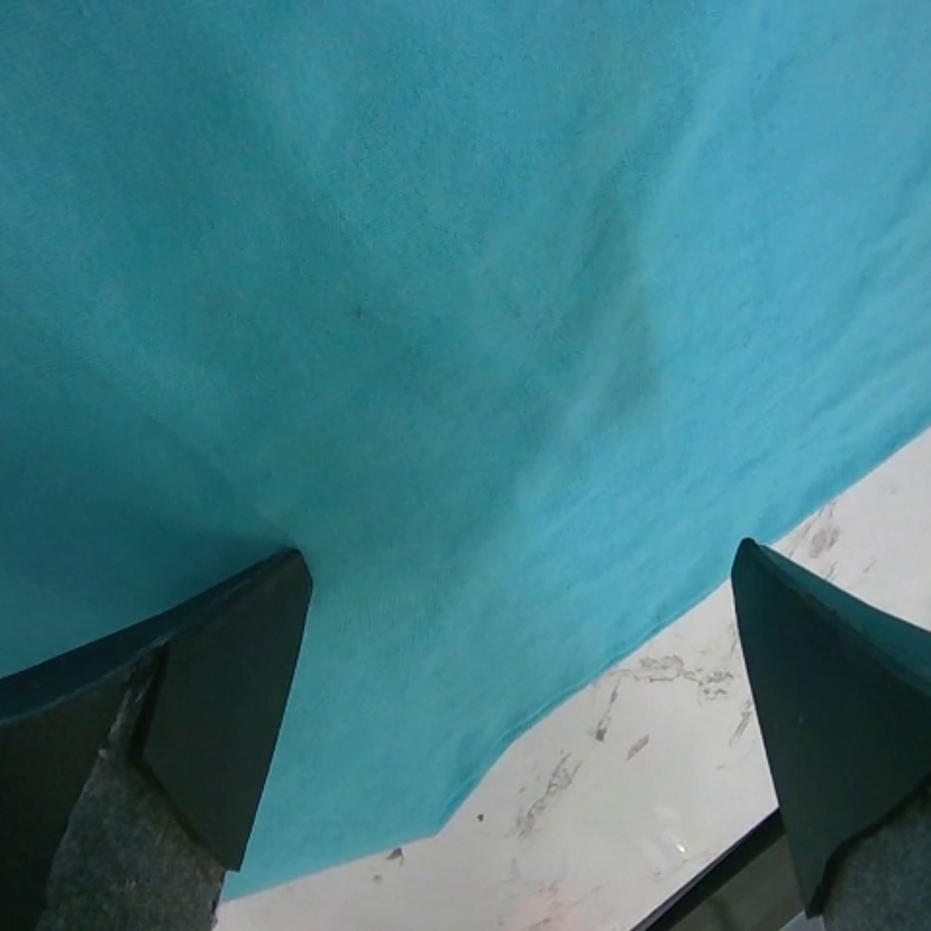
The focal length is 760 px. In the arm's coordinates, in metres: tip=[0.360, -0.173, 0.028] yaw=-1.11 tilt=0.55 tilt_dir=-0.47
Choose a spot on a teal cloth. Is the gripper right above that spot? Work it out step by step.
Teal cloth: at (503, 309)
Where the gripper would land: (472, 509)
Error right in the picture: about 0.007 m
Error up in the picture: about 0.044 m
Picture right, in the arm's axes = (cos(yaw), sin(yaw)) = (cos(-1.11), sin(-1.11)) = (0.445, -0.896)
Picture up, in the arm's axes = (-sin(yaw), cos(yaw)) = (0.896, 0.445)
Move = error right * picture right + error up * picture up = 0.007 * (0.445, -0.896) + 0.044 * (0.896, 0.445) = (0.043, 0.013) m
Goal = tip + move = (0.360, -0.173) + (0.043, 0.013) = (0.403, -0.160) m
Distance to move = sqrt(0.043^2 + 0.013^2) = 0.045 m
Lined up (within 0.02 m)? 0.045 >= 0.02, so no
